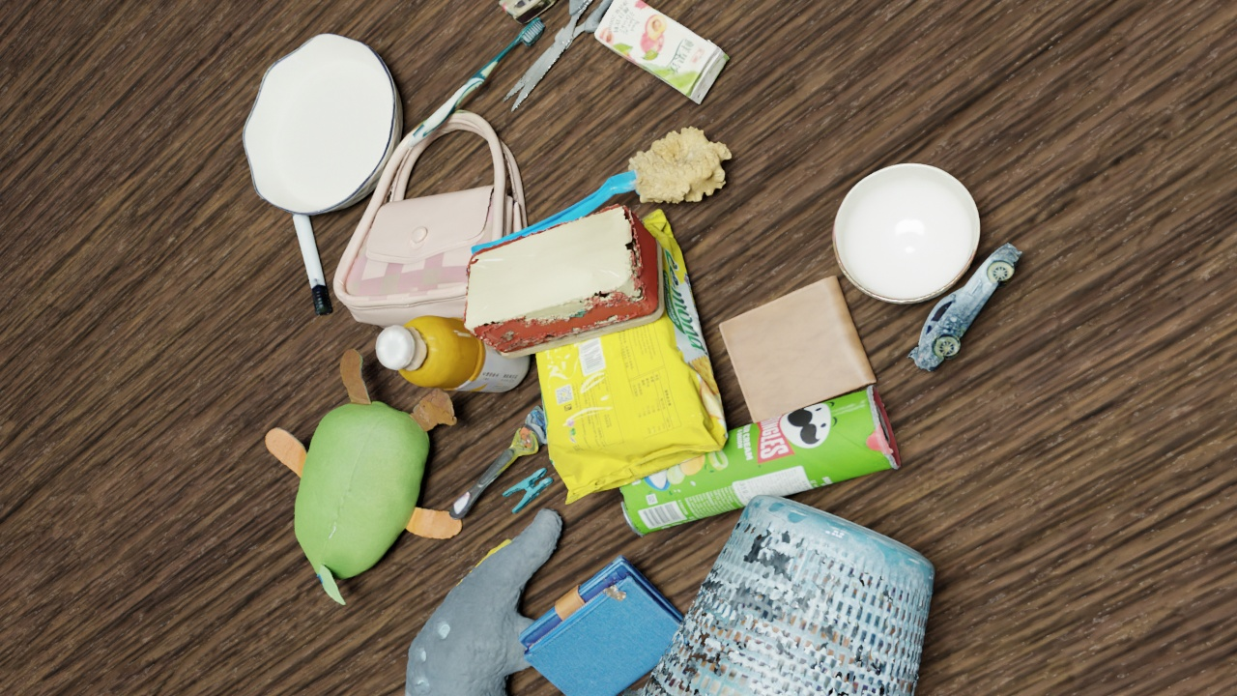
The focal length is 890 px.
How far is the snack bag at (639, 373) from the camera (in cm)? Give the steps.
Edges: (651, 212), (714, 451)
True span across the line of sight ≈ 22.2 cm
Span in the image = sqrt((714 - 651)^2 + (451 - 212)^2) = 247 px
Depth = focal length * true span / span in the image = 890 * 22.2 / 247 = 80.0 cm
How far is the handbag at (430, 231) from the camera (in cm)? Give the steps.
Edges: (489, 122), (354, 320)
True span across the line of sight ≈ 24.7 cm
Span in the image = sqrt((489 - 354)^2 + (320 - 122)^2) = 240 px
Depth = focal length * true span / span in the image = 890 * 24.7 / 240 = 91.6 cm
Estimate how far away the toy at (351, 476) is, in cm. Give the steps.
Edges: (343, 354), (456, 534)
True span across the line of sight ≈ 22.0 cm
Span in the image = sqrt((456 - 343)^2 + (534 - 354)^2) = 213 px
Depth = focal length * true span / span in the image = 890 * 22.0 / 213 = 91.9 cm
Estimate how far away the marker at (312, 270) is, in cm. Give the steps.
Edges: (300, 214), (325, 315)
True span across the line of sight ≈ 11.8 cm
Span in the image = sqrt((325 - 300)^2 + (315 - 214)^2) = 104 px
Depth = focal length * true span / span in the image = 890 * 11.8 / 104 = 101.0 cm
